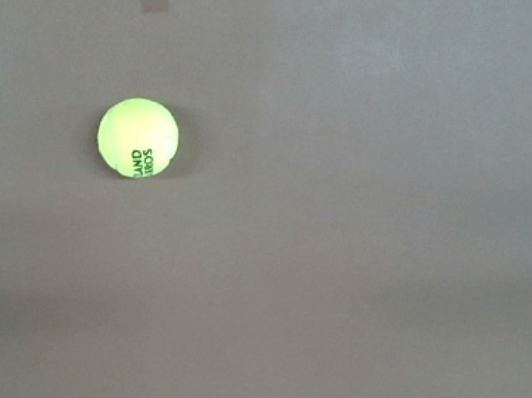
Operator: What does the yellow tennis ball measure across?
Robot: 6.7 centimetres
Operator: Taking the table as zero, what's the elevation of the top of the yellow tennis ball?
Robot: 6.1 centimetres
